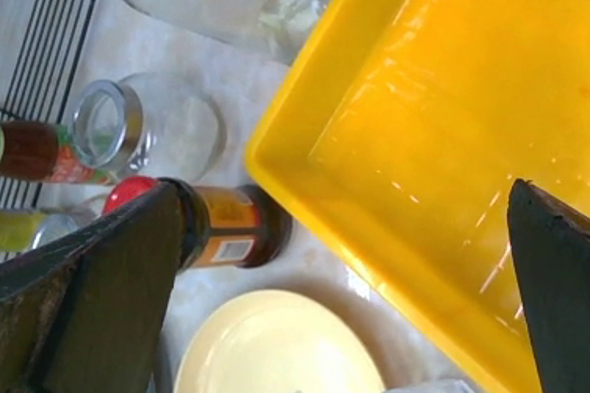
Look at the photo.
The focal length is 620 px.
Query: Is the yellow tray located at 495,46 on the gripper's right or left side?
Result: right
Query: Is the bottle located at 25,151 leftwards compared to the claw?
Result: yes
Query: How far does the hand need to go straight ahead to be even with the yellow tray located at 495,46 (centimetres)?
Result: approx. 23.1 centimetres
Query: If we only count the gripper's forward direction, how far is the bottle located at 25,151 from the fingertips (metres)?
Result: approx. 0.219 metres
